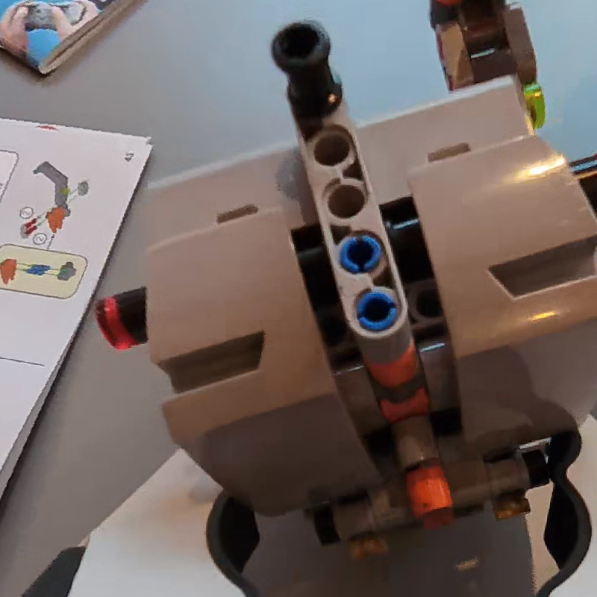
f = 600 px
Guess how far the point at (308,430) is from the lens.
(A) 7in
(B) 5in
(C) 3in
(C)
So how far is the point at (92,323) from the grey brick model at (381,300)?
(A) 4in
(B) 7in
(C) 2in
(B)
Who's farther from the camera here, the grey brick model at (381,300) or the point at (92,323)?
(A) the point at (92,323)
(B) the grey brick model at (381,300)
(A)
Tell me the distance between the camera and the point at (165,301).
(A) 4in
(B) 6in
(A)
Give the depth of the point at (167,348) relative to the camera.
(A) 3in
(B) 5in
(A)
